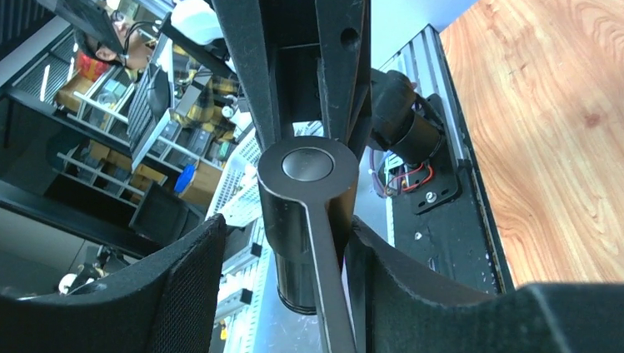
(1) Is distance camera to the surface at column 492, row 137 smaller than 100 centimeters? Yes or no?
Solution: Yes
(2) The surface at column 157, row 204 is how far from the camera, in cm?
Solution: The surface at column 157, row 204 sits about 306.0 centimeters away.
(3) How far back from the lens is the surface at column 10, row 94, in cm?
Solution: That's 374.8 centimeters.
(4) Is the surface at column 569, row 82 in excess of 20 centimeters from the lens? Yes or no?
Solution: Yes
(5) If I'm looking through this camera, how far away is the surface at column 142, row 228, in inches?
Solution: Depth: 113.3 inches.
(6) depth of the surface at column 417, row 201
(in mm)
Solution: Approximately 477 millimeters.
